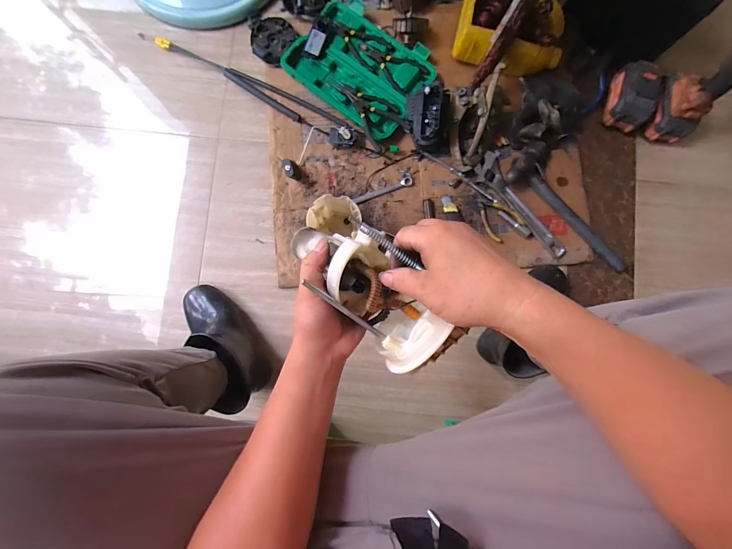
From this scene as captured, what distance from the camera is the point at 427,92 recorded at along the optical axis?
68.3 cm

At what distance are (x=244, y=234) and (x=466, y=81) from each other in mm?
602

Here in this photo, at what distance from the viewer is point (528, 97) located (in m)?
0.74

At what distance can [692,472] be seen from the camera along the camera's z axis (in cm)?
19.9

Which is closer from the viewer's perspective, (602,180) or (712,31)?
(602,180)

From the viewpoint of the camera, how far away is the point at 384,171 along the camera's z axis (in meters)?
0.74

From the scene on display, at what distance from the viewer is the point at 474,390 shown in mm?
715

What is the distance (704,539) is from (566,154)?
0.73m

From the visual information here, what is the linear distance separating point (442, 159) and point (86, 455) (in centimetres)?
74.5

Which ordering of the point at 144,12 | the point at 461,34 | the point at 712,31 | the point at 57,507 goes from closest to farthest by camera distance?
the point at 57,507, the point at 461,34, the point at 144,12, the point at 712,31

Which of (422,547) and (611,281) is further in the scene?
(611,281)

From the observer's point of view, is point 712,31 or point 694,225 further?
point 712,31

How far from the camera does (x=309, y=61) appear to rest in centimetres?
75.6

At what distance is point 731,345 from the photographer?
9.98 inches

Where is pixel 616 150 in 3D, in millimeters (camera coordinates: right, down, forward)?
(566, -281, 755)

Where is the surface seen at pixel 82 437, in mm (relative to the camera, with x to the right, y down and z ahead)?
(-227, 131, 268)

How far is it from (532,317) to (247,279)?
62.8cm

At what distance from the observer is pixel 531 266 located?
28.60 inches

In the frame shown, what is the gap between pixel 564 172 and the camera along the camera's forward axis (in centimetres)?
75.3

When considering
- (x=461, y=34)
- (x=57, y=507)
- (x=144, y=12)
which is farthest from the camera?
(x=144, y=12)

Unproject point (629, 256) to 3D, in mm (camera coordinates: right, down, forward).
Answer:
(594, -41, 751)

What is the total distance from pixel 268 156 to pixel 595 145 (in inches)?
28.99

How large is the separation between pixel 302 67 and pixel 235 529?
829 mm
